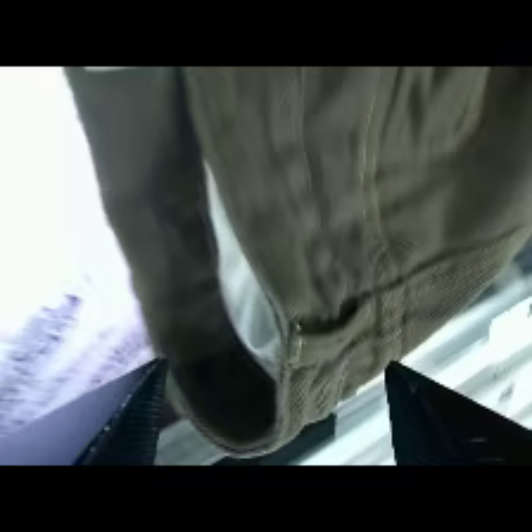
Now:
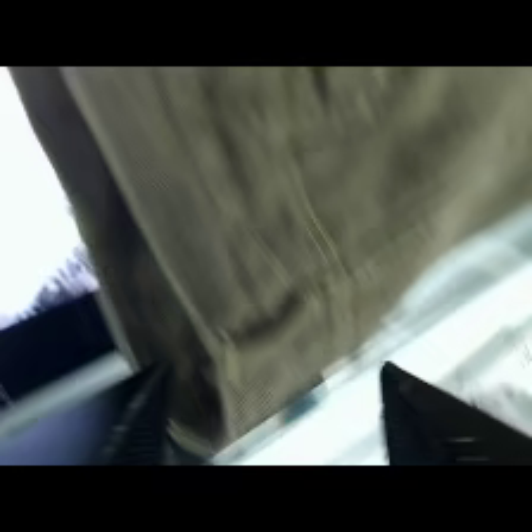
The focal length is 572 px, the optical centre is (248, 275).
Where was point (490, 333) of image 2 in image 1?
[473, 375]
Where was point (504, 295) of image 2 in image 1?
[491, 344]
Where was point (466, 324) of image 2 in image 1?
[455, 369]
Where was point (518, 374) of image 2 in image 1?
[491, 406]
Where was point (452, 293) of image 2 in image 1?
[447, 346]
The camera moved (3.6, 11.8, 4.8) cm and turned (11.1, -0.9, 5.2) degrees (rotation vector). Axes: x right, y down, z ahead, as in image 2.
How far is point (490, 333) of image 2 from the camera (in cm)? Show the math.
In image 1: (473, 375)
Lens distortion: small
Without the rotation = (473, 375) rotated by (-11.1, 0.9, -5.2) degrees = (509, 473)
Disparity in y = 473 - 333 = 140 px
Pixels from centre = 473 - 275 = 198 px
Depth = (focal length * move down - pixels from centre * move ahead) / disparity = (572 * 11.8 - 198 * 4.8) / 140 = (6749.6 - 950.4) / 140 = 5799.2 / 140 = 41.4 cm
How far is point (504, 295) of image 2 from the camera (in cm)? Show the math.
In image 1: (491, 344)
Lens distortion: small
Without the rotation = (491, 344) rotated by (-11.1, 0.9, -5.2) degrees = (522, 437)
Disparity in y = 437 - 295 = 142 px
Pixels from centre = 437 - 275 = 162 px
Depth = (focal length * move down - pixels from centre * move ahead) / disparity = (572 * 11.8 - 162 * 4.8) / 142 = (6749.6 - 777.6) / 142 = 5972 / 142 = 42.1 cm
